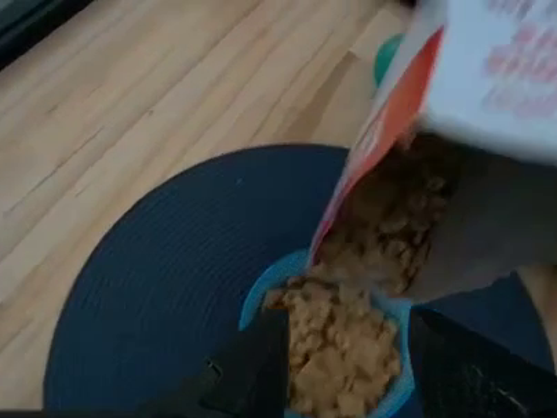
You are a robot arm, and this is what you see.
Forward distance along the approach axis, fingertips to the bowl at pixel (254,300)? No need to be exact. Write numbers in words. one hundred sixty-five millimetres
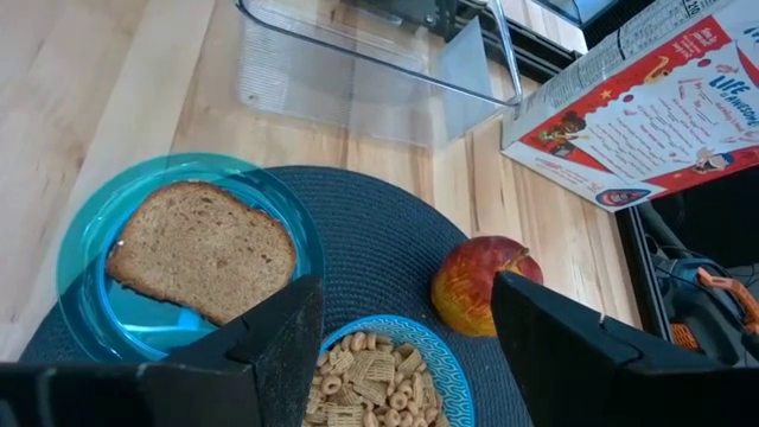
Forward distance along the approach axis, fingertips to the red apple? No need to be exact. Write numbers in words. one hundred thirty-nine millimetres
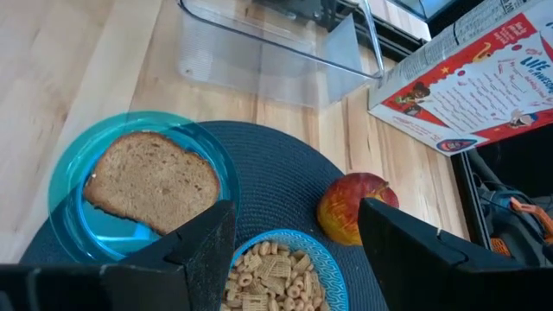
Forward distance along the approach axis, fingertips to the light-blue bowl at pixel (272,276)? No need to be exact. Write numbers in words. eighty-seven millimetres
